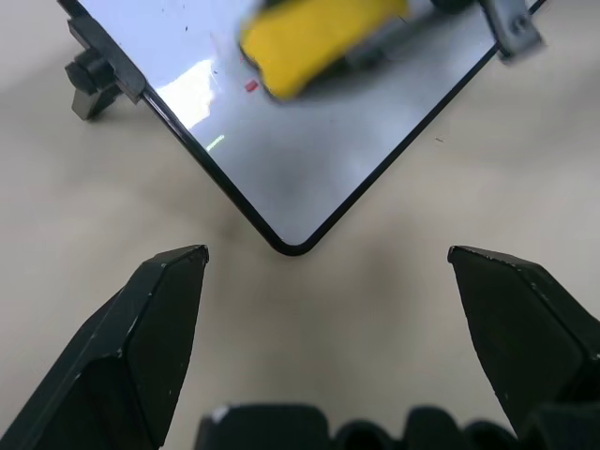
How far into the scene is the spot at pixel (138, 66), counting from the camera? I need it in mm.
129 mm
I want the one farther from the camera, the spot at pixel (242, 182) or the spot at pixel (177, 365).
the spot at pixel (242, 182)
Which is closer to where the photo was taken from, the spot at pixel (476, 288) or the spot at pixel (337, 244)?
the spot at pixel (476, 288)
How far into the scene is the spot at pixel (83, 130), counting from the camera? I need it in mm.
164 mm
